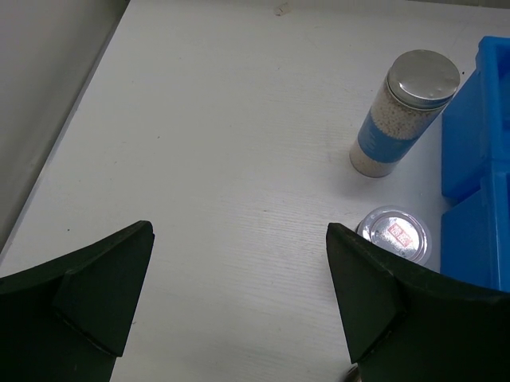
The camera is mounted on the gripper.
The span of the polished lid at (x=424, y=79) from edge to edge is fifty-six millimetres.
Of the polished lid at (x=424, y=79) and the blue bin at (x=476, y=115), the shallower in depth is the polished lid.
